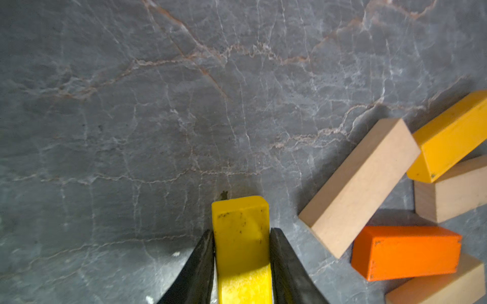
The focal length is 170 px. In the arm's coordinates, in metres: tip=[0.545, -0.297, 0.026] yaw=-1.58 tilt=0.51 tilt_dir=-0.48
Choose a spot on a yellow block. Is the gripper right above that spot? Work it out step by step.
Yellow block: at (241, 215)
Spot straight below the gripper: (242, 241)
Gap right in the image ~ -0.004 m
Gap up in the image ~ 0.019 m
Image right, in the arm's axes = (cos(yaw), sin(yaw)) = (cos(-1.58), sin(-1.58)) = (-0.009, -1.000)
Image up, in the arm's axes = (-sin(yaw), cos(yaw)) = (1.000, -0.009)
Move = gap right * image right + gap up * image up = -0.004 * (-0.009, -1.000) + 0.019 * (1.000, -0.009) = (0.019, 0.004) m
New position = tip + move = (0.545, -0.297) + (0.019, 0.004) = (0.564, -0.293) m
Length of the move = sqrt(0.019**2 + 0.004**2) = 0.019 m
Lined up (within 0.02 m)? 0.019 < 0.02, so yes
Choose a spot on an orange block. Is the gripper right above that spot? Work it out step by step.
Orange block: at (394, 252)
Spot straight below the gripper: (242, 241)
Gap right in the image ~ 0.105 m
Gap up in the image ~ -0.019 m
Image right, in the arm's axes = (cos(yaw), sin(yaw)) = (cos(-1.58), sin(-1.58)) = (-0.009, -1.000)
Image up, in the arm's axes = (-sin(yaw), cos(yaw)) = (1.000, -0.009)
Move = gap right * image right + gap up * image up = 0.105 * (-0.009, -1.000) + (-0.019) * (1.000, -0.009) = (-0.020, -0.105) m
New position = tip + move = (0.545, -0.297) + (-0.020, -0.105) = (0.525, -0.402) m
Length of the move = sqrt((-0.020)**2 + (-0.105)**2) = 0.107 m
Lined up (within 0.02 m)? 0.107 >= 0.02, so no
